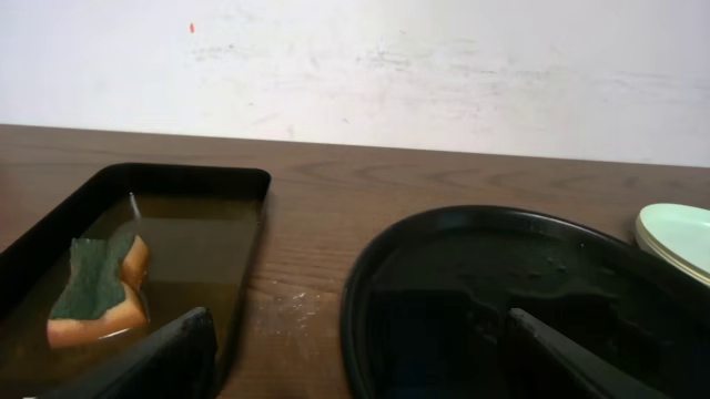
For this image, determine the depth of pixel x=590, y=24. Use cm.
about 53.3 centimetres

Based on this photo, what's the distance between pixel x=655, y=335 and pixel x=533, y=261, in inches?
about 4.6 inches

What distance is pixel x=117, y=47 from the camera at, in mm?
about 514 millimetres

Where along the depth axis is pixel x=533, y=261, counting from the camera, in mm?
about 386 millimetres

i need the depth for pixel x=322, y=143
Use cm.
about 60.7 centimetres

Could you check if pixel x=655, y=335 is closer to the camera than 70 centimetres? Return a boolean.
true

